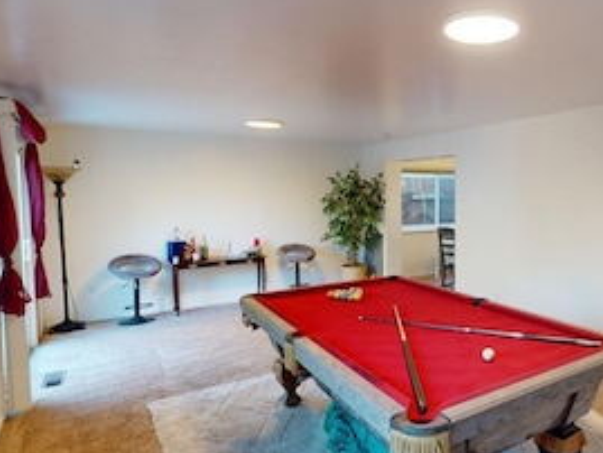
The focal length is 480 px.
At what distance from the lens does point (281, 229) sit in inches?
269

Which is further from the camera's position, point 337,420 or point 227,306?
point 227,306

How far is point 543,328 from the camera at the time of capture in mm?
2290

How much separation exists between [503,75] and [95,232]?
4.95 metres

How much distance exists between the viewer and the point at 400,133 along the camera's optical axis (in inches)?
217

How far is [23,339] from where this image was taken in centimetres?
382

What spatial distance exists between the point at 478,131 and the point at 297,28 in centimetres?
312

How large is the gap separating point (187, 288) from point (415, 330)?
4.41 metres

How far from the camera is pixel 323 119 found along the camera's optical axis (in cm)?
466

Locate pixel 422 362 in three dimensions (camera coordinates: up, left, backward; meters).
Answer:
(-0.59, -0.55, -2.07)

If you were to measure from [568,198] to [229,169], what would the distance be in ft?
14.0

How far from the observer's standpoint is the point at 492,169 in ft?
14.7

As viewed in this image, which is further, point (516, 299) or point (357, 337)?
point (516, 299)

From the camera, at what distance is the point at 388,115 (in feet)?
13.8

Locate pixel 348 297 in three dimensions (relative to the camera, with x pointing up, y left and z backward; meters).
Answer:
(-0.47, -0.36, -3.30)

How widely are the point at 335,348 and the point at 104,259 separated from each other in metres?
4.51

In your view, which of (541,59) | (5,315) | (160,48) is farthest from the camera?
(5,315)

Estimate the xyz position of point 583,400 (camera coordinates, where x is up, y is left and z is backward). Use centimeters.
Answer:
(-76, -121, -183)

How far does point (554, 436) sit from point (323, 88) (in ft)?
8.03

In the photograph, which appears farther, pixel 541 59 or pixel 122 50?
pixel 122 50

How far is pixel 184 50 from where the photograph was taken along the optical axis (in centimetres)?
262

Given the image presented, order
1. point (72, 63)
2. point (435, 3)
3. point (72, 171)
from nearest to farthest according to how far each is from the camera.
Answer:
point (435, 3) < point (72, 63) < point (72, 171)

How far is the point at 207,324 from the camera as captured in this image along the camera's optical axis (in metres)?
5.73
